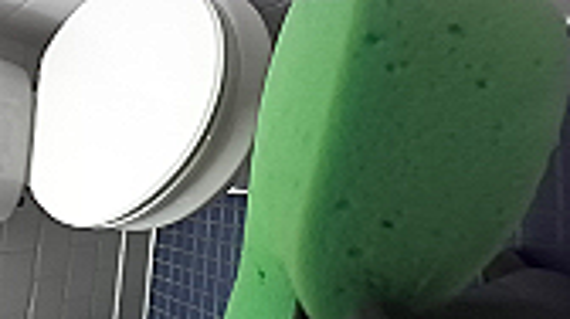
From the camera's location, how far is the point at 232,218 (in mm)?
838

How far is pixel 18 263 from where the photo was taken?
0.76m

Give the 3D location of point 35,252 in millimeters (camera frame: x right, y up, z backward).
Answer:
(-652, -245, -794)

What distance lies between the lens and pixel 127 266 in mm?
982

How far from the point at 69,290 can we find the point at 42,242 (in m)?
0.17

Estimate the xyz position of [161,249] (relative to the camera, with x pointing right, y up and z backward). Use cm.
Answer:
(-39.0, -29.5, -99.8)

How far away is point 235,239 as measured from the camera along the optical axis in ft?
2.70

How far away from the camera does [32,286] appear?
78.8 centimetres

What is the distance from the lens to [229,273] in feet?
2.71

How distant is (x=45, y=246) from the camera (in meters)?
0.81

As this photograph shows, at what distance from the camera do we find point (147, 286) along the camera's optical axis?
102.4cm

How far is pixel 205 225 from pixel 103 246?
0.35 m

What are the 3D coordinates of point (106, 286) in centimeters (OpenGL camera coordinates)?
(-54.4, -39.9, -94.2)

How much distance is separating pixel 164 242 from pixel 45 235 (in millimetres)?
324

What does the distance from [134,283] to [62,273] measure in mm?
222

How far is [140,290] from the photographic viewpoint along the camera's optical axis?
1.01 m
